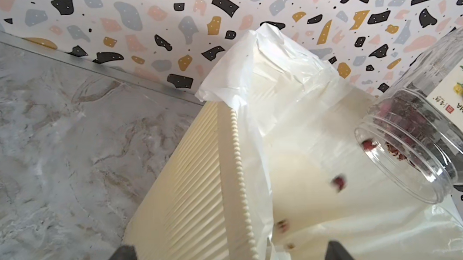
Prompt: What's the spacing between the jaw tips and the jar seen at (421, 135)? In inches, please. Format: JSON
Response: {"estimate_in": 6.9}

